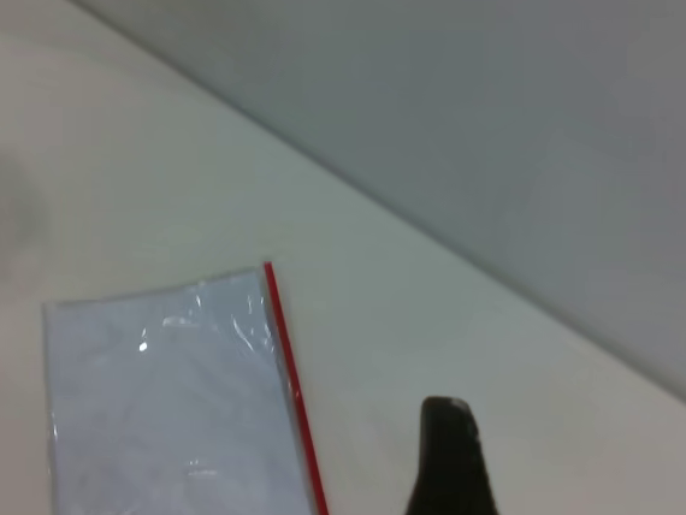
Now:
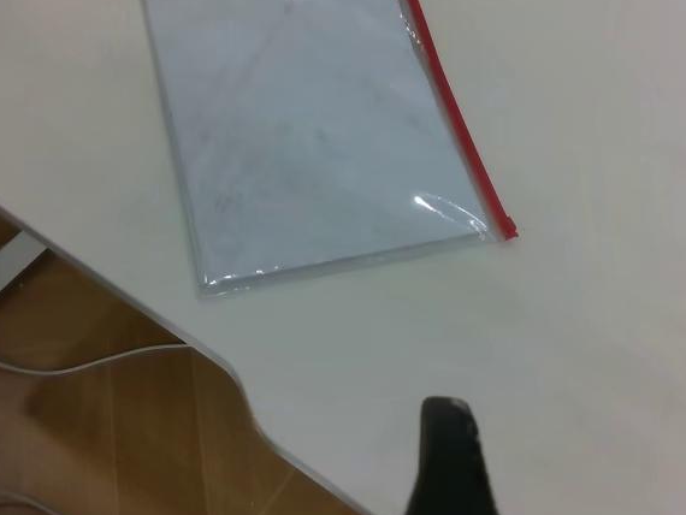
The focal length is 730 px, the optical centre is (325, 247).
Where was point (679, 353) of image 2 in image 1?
out of view
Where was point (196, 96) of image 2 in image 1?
[81, 435]
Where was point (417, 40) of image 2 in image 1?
[283, 372]
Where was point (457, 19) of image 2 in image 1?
[321, 349]
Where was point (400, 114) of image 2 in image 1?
[260, 453]
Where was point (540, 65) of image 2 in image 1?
[388, 399]
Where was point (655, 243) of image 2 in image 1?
out of view
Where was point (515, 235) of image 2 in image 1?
out of view
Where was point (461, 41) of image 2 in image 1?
[322, 373]
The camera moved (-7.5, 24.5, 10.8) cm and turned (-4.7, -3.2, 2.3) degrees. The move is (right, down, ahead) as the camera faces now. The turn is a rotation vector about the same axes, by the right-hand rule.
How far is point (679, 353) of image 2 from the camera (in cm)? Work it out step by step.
In image 1: out of view, so can't triangulate
Depth ≈ 50.7 cm
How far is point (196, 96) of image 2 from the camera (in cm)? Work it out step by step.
In image 1: (81, 435)
Lens distortion: small
With the camera's turn undone = (81, 435) rotated by (4.7, 3.2, -2.3) degrees = (136, 378)
Disparity in y = 378 − 96 = 282 px
Pixels from centre = 378 − 247 = 131 px
Depth = (focal length × move down − pixels from centre × move ahead) / disparity = (730 × 24.5 − 131 × 10.8) / 282 = (17885 − 1414.8) / 282 = 16470.2 / 282 = 58.4 cm
